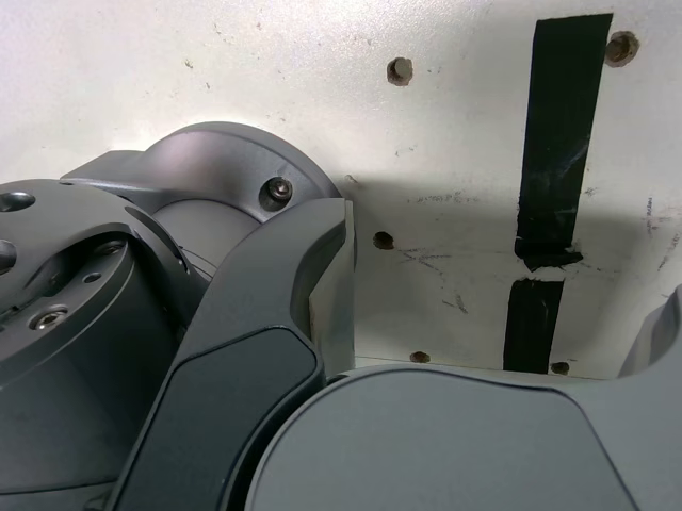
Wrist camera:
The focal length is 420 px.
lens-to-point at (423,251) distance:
17 cm
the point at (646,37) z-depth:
11 cm
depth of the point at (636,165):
13 cm
